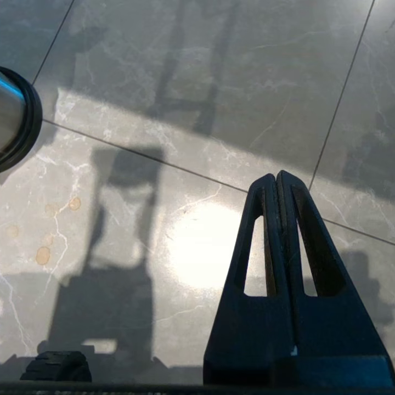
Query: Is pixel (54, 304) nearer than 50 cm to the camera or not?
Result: No.
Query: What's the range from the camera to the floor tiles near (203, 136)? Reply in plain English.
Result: From the viewpoint of this photo, the floor tiles near (203, 136) is 69.3 cm away.
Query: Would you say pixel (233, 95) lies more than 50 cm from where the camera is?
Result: Yes.
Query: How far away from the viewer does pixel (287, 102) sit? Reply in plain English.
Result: The camera sees pixel (287, 102) at a depth of 67.5 cm.
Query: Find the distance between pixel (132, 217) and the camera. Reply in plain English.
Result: Pixel (132, 217) appears at a camera distance of 69.1 cm.
